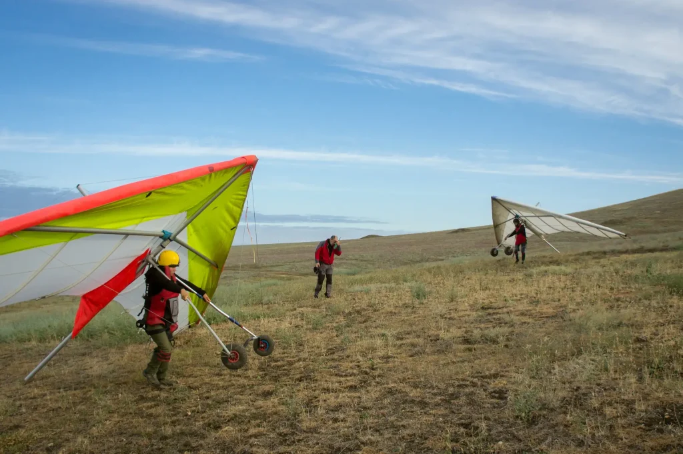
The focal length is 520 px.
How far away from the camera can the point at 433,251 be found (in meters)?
40.4

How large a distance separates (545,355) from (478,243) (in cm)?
3823

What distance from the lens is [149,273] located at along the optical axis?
26.5 ft

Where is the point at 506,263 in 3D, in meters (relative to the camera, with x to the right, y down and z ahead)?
(6.98, 1.55, 22.09)

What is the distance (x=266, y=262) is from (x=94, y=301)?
108 feet

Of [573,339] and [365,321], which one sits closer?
[573,339]

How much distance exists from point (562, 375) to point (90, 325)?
11.2 meters

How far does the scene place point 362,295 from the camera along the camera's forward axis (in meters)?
16.0

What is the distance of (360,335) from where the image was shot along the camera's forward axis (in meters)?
10.6

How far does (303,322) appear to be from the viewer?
12.3 m

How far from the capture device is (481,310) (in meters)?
11.9

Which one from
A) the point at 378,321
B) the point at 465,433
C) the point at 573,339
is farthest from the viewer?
the point at 378,321

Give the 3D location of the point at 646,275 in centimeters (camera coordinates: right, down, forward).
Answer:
(792, 126, 1356)

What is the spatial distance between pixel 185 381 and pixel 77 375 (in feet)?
7.97

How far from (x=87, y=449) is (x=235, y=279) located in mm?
22452

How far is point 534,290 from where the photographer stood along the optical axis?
1362 cm

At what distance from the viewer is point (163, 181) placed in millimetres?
6926

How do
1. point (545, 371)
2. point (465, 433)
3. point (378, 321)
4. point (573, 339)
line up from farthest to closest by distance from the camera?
point (378, 321) → point (573, 339) → point (545, 371) → point (465, 433)

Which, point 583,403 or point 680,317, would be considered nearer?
point 583,403

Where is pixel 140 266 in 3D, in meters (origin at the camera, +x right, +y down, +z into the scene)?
(-3.38, 0.66, 8.77)

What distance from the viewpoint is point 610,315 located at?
373 inches

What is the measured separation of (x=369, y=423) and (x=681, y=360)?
423 cm
